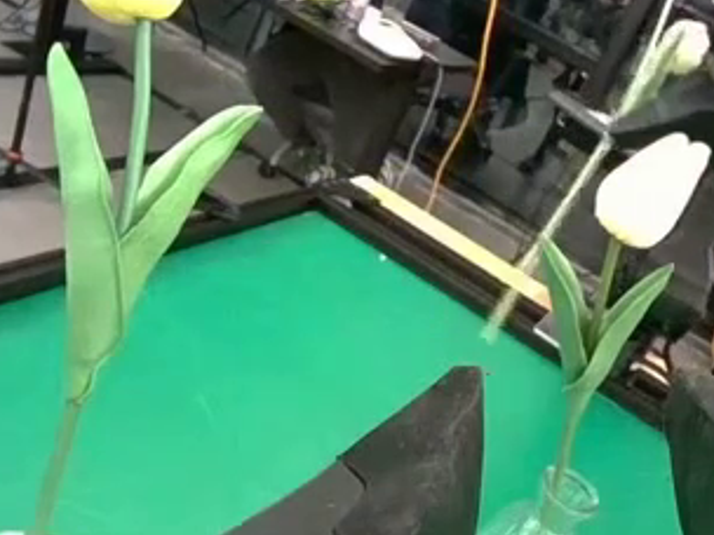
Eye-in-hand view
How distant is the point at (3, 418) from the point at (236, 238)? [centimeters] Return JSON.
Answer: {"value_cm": 31.0}
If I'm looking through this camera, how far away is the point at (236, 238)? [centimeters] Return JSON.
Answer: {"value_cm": 73.5}
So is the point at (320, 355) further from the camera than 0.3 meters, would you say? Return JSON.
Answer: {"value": true}
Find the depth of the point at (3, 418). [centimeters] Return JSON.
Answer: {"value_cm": 45.9}
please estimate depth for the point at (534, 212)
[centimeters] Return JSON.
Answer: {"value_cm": 355.4}
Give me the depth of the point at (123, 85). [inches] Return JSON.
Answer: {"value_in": 126.5}
